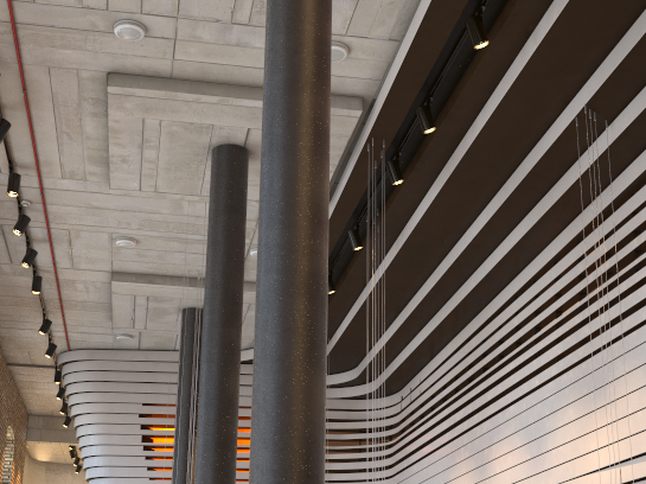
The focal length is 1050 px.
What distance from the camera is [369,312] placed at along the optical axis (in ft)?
48.0

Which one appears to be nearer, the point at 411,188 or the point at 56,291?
the point at 411,188

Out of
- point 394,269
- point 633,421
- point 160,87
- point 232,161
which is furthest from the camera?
point 394,269

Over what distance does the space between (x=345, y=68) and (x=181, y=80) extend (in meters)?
1.49

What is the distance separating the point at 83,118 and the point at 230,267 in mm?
2075

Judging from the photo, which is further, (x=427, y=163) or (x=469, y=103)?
(x=427, y=163)

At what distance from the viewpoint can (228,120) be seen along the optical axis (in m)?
9.95

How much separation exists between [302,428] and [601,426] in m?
5.15

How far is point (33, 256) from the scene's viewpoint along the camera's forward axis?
1316cm

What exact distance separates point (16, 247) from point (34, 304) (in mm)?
2424

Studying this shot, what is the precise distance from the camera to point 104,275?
14465mm

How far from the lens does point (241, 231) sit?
33.3 ft

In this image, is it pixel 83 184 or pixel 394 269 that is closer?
pixel 83 184

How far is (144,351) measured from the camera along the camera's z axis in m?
18.0

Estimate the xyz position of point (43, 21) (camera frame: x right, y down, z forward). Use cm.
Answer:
(-231, -181, 869)

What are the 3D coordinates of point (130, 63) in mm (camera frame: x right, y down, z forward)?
(-1696, -1568, 9279)

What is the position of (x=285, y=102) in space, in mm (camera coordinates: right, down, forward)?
(-205, -742, 5655)

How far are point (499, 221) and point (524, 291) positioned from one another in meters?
1.32

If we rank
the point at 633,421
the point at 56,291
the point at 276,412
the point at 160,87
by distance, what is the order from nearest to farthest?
the point at 276,412 < the point at 633,421 < the point at 160,87 < the point at 56,291

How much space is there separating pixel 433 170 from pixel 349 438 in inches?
315

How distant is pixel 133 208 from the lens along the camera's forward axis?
12253 millimetres

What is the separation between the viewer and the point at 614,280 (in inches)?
375

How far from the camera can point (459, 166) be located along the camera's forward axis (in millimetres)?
10282
